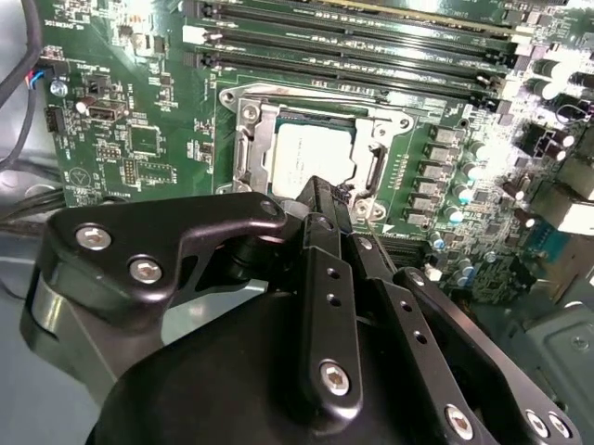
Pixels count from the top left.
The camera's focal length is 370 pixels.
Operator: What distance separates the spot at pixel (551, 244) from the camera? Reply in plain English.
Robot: In this image, the depth of the spot at pixel (551, 244) is roughly 225 millimeters.
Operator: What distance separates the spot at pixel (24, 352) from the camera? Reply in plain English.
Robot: In this image, the depth of the spot at pixel (24, 352) is roughly 184 millimeters.
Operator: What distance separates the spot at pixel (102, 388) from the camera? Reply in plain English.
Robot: In this image, the depth of the spot at pixel (102, 388) is roughly 63 millimeters.
